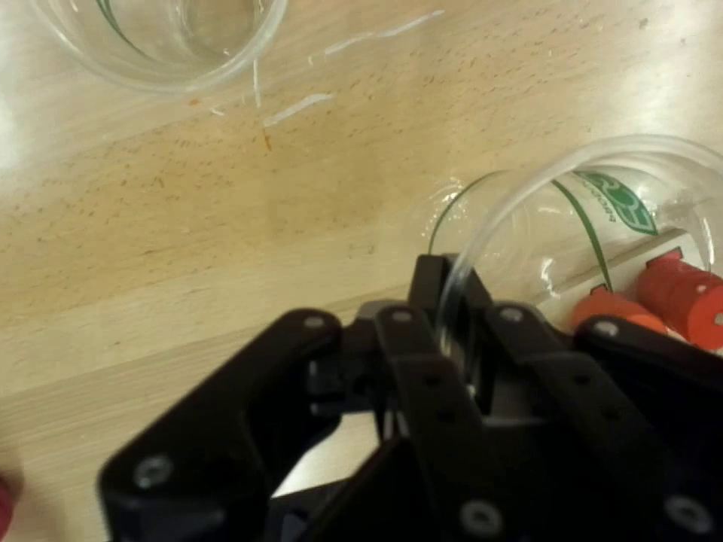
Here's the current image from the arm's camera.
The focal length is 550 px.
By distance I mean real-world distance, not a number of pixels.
For the log: distance between pixel <651, 264> and pixel <282, 366>? Answer in a sentence.
The estimated distance from pixel <282, 366> to pixel <651, 264> is 28.7 cm.
Distance of pixel <117, 422> from the lens? Answer in a sentence.
The distance between the lens and pixel <117, 422> is 36.2 cm.
Of the two, pixel <509, 116> and pixel <282, 366>, which is closest to the camera? Answer in a sentence.
Comparing how far pixel <509, 116> and pixel <282, 366> are from the camera, the nearer is pixel <282, 366>.
From this vantage point, how far off is pixel <263, 382>? Answer in a sentence.
Looking through the camera, pixel <263, 382> is about 10.6 cm away.
